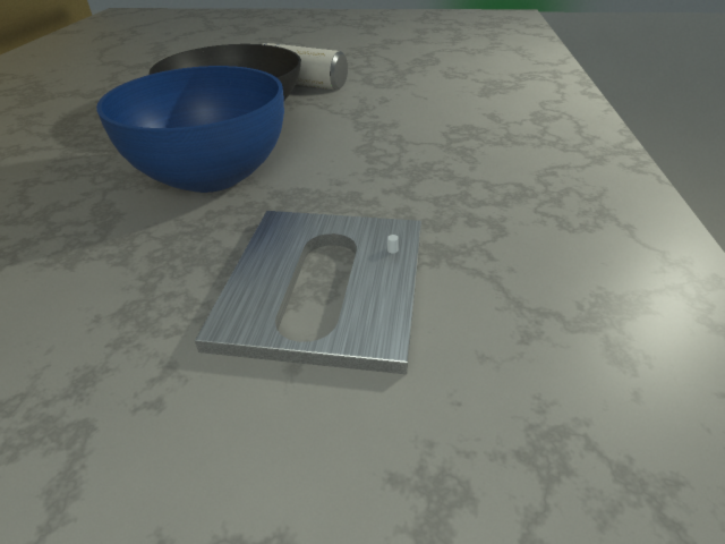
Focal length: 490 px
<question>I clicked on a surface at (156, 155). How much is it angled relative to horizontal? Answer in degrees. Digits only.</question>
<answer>80</answer>
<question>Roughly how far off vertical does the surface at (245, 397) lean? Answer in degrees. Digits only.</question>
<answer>90</answer>
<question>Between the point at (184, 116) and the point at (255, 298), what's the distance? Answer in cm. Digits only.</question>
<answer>29.7</answer>
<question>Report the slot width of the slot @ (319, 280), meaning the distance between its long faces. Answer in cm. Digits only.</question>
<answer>4.4</answer>
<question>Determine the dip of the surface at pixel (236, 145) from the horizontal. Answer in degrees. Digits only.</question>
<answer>80</answer>
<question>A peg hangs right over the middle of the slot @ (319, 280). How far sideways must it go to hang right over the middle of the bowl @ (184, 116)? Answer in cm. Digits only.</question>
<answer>22.9</answer>
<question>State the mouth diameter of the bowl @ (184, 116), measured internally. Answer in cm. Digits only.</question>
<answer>16.3</answer>
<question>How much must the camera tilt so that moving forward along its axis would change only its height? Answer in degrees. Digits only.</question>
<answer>51</answer>
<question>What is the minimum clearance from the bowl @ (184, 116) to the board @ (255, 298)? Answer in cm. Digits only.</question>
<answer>4.9</answer>
